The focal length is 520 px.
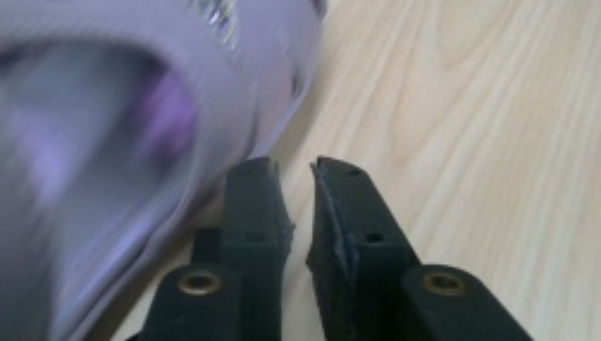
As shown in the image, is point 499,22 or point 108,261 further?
point 499,22

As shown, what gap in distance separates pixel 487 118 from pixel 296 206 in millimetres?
73

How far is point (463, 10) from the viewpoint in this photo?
0.177 meters

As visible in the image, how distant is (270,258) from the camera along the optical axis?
7.5cm

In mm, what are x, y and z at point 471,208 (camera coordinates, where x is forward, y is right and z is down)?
(140, 44, 10)

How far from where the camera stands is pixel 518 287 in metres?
0.131

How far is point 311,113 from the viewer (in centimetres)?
14.4

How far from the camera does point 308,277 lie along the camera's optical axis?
106 millimetres

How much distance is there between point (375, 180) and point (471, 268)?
0.031m

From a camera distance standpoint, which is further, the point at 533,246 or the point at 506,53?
the point at 506,53

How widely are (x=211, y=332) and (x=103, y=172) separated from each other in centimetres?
5.7

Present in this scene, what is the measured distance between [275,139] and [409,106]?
50 mm

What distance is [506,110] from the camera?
0.159m

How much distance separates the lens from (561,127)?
0.523ft

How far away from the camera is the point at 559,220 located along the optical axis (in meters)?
0.143

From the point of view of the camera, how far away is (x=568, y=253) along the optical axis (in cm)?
13.9

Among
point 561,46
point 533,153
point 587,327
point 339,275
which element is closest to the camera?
point 339,275

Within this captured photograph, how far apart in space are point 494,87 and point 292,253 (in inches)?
3.66

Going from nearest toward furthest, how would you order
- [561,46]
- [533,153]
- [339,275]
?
[339,275], [533,153], [561,46]

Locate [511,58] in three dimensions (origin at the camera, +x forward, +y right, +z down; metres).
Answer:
(0.170, 0.065, -0.035)

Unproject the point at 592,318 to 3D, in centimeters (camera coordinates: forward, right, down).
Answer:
(13.1, 6.9, 3.5)

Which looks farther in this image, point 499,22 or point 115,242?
point 499,22

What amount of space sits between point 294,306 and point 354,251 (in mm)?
39
